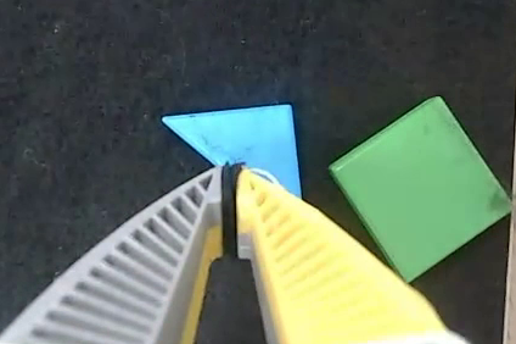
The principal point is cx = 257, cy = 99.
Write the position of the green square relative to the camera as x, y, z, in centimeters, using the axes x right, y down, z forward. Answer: (4.3, 2.3, 14.3)
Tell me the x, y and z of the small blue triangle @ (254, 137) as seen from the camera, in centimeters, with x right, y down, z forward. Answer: (-0.1, 1.0, 14.3)
